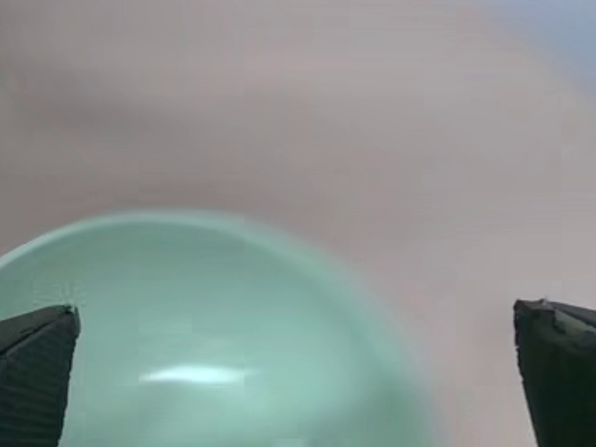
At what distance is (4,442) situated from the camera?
0.070m

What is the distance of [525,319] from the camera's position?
4.03 inches

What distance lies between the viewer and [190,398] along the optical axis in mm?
206

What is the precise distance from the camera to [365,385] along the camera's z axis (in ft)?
0.688

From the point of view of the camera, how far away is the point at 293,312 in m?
0.217

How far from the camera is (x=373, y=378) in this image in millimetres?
210

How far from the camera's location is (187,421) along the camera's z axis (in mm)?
203
